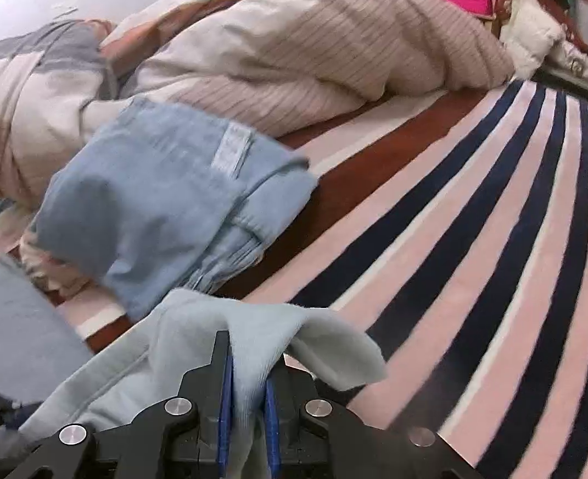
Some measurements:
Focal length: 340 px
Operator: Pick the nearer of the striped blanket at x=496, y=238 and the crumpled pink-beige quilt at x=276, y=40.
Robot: Pretty sure it's the striped blanket.
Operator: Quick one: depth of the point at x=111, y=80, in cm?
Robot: I'd say 40.6cm.
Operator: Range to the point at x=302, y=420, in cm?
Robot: Estimated at 7.4cm.
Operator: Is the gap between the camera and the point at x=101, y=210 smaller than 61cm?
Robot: yes
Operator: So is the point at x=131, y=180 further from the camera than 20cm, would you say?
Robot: yes
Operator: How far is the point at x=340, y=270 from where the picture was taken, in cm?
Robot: It's roughly 32.0cm from the lens.
